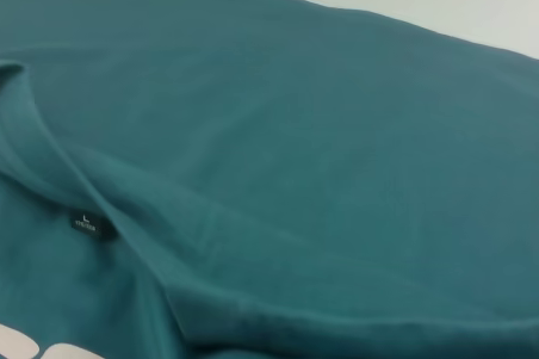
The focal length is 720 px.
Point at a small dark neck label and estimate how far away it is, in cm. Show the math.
Position in the image: (86, 222)
Opposite edges: (70, 217), (116, 232)
Apparent size = sqrt((116 - 70)**2 + (232 - 217)**2) = 48 px
Actual size ~ 2.4 cm
Depth = focal length * actual size / apparent size = 720 * 2.4 / 48 = 36.0 cm
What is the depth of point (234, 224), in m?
0.351
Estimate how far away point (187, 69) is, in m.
0.452
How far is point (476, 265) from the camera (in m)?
0.346
